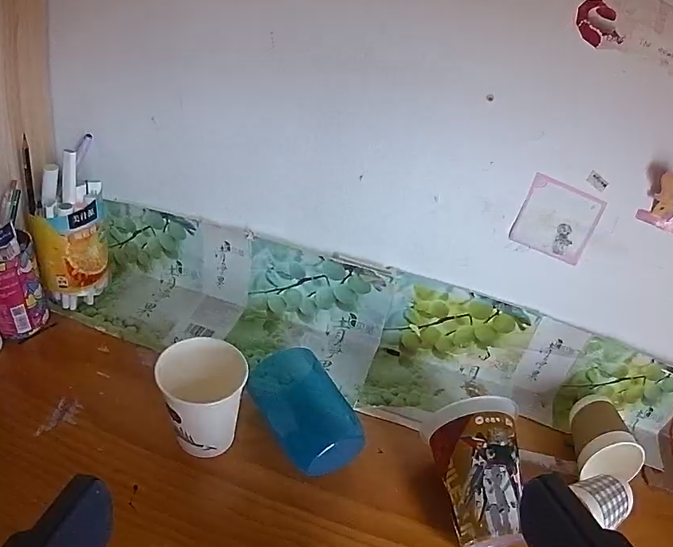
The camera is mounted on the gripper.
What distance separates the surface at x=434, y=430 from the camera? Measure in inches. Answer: 15.3 inches
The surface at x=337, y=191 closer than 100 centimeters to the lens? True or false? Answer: true
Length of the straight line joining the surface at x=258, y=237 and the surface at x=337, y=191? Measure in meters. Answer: 0.099 meters
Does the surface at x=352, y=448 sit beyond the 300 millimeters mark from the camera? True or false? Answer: true
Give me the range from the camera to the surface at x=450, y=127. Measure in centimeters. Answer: 39.9 centimeters
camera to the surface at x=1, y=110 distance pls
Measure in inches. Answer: 16.1 inches
